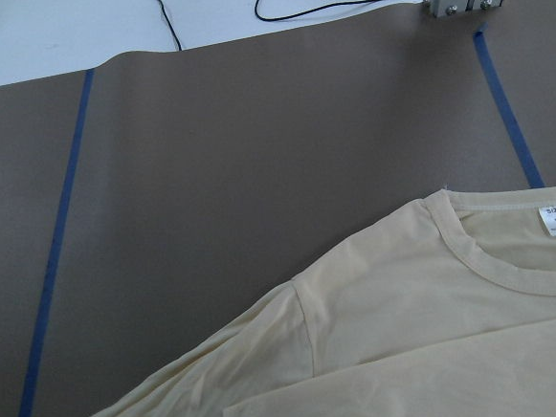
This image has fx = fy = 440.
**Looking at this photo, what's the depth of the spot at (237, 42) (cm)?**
47.4 centimeters.

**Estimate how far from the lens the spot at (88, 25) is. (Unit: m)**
0.710 meters.

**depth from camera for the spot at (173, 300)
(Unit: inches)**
13.5 inches.

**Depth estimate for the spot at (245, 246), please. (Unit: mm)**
354 millimeters.

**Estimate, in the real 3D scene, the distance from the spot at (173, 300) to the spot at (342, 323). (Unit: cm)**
13.0 centimeters.

